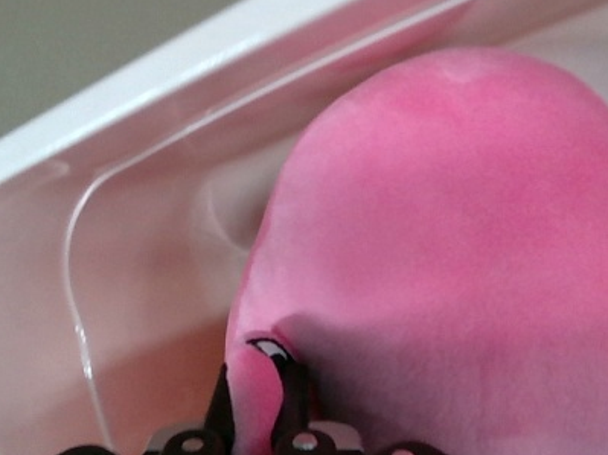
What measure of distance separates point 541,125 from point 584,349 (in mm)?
61

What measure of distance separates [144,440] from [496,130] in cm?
18.9

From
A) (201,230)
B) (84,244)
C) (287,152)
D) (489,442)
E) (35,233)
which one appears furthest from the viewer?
(201,230)

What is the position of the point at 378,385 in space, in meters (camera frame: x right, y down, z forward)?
(0.019, 0.041, 0.156)

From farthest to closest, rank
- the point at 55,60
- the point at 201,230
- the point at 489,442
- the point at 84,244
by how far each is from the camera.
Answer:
the point at 55,60 > the point at 201,230 > the point at 84,244 > the point at 489,442

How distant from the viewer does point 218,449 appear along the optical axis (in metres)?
0.12

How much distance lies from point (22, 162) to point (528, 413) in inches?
5.93

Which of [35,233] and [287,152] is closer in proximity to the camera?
[35,233]

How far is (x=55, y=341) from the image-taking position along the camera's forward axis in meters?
0.22

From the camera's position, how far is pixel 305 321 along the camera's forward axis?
0.520ft

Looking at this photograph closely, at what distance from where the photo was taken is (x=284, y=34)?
0.421 feet

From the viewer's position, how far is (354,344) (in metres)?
0.16

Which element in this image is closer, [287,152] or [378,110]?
[378,110]

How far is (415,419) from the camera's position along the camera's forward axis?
0.16m

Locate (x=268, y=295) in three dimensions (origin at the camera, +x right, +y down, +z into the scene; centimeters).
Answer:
(-0.9, 1.8, 16.0)

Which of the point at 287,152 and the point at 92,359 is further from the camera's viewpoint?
the point at 287,152

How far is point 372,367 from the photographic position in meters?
0.16

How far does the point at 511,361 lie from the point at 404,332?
2.8cm

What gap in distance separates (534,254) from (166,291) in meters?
0.18

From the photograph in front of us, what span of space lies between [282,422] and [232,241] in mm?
178

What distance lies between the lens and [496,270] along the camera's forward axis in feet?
0.52

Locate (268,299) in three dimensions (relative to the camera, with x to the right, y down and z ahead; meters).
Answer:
(-0.009, 0.019, 0.159)

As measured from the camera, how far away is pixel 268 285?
6.33 inches
